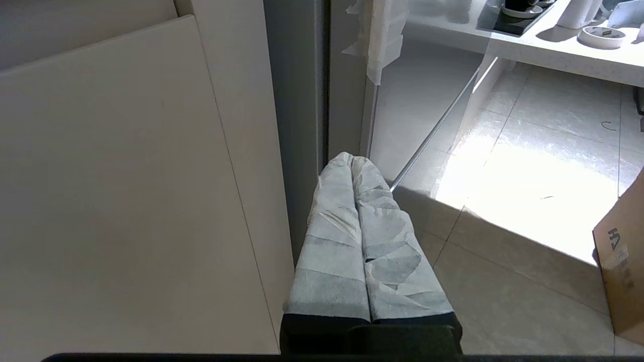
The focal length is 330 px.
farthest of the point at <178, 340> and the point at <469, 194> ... The point at <469, 194>.
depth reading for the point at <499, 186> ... 1450 millimeters.
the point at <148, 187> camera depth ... 303 millimeters.
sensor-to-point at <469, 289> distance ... 1193 millimeters.
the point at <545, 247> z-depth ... 1290 millimeters.
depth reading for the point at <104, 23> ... 228 millimeters.
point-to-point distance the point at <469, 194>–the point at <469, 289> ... 440 millimeters.
